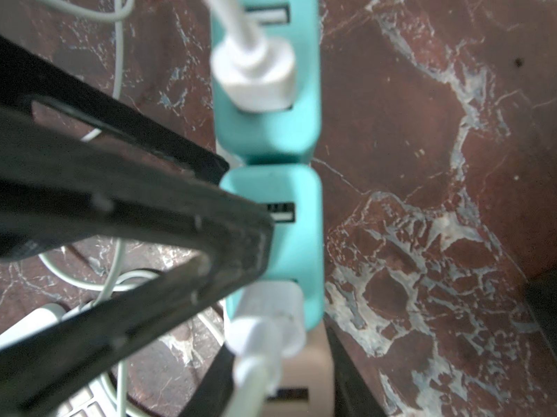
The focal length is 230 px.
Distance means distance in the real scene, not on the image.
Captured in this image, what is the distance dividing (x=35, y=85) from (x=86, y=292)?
127 millimetres

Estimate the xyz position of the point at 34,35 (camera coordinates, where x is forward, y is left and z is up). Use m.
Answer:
(0.138, 0.145, 0.096)

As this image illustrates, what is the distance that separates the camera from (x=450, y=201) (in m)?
0.119

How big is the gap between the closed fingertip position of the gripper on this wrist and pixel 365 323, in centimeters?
5.8

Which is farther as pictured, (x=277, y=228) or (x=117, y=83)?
(x=117, y=83)

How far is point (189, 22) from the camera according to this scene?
127mm

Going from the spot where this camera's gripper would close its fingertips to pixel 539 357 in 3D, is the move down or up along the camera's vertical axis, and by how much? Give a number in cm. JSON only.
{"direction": "down", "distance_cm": 2.1}

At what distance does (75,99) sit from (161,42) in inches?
3.29

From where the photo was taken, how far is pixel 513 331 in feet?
0.396

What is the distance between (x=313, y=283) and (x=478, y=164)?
0.115 metres

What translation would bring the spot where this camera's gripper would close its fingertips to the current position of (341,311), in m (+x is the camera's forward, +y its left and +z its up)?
(0.034, -0.034, -0.004)

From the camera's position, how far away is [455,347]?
0.409ft

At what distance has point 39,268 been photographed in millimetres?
149

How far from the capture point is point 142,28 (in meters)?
0.130

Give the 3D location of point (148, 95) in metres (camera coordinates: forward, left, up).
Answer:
(0.133, 0.074, 0.060)

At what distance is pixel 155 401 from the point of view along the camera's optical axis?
0.148 m

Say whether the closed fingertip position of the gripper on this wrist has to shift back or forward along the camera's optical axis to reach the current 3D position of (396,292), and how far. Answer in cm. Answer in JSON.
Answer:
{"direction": "forward", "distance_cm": 3.0}

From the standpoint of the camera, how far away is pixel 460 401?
4.99 inches

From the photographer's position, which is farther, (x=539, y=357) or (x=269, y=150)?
(x=539, y=357)

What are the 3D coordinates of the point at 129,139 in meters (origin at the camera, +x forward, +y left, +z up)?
(0.077, 0.049, 0.021)

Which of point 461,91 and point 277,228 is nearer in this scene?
point 277,228

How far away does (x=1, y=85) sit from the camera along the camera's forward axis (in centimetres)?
6.2

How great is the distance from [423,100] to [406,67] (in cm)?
1.8

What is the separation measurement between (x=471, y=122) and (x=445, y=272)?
2.83 inches
